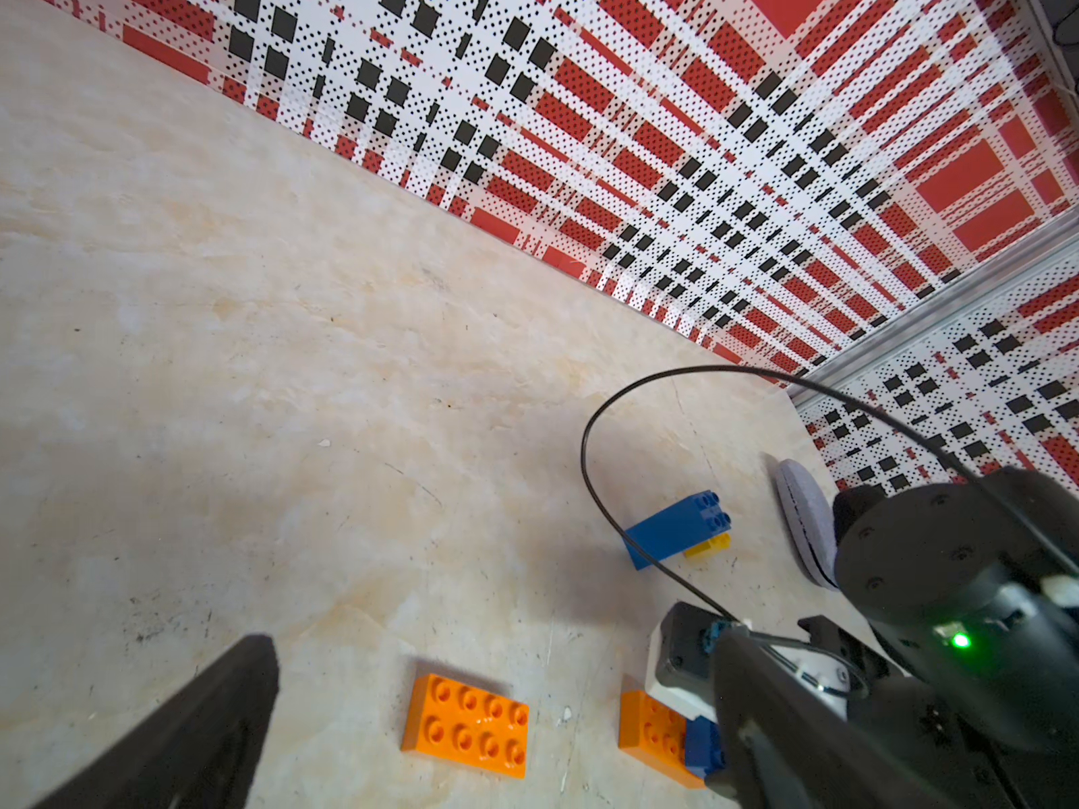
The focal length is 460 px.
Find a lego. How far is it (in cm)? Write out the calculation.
Pixel: (467, 726)
Endpoints: (409, 710), (527, 739)
Apparent span = √((527 − 409)² + (739 − 710)²) = 122 px
Actual span ≈ 6.6 cm
Distance = focal length × actual span / apparent span = 460 × 6.6 / 122 = 24.9 cm
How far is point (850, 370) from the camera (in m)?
0.812
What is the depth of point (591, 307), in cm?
59.0
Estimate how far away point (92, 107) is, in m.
0.329
